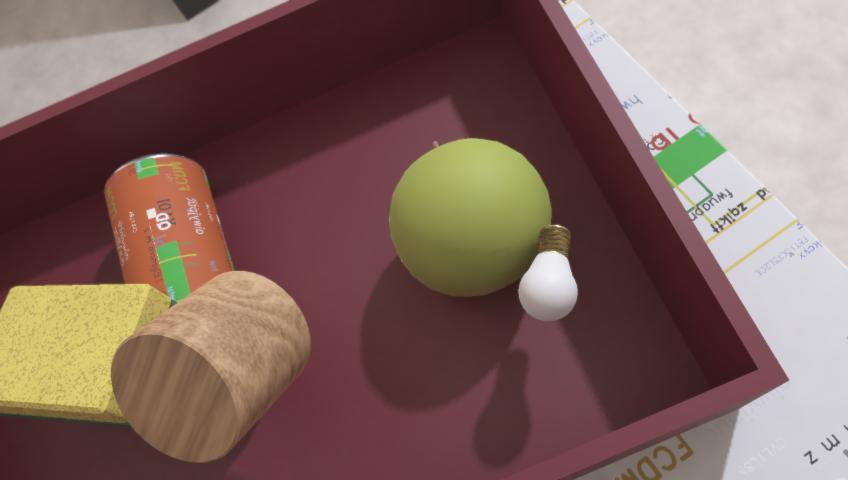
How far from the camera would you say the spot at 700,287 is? approximately 0.287 meters
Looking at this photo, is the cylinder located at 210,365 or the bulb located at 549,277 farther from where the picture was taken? the bulb
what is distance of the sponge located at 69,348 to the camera approximately 0.312 meters
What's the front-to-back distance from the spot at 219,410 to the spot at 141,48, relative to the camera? approximately 1.389 meters
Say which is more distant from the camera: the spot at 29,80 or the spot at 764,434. the spot at 29,80
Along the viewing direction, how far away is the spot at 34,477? approximately 0.371 meters
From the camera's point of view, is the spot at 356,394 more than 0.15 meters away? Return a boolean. true
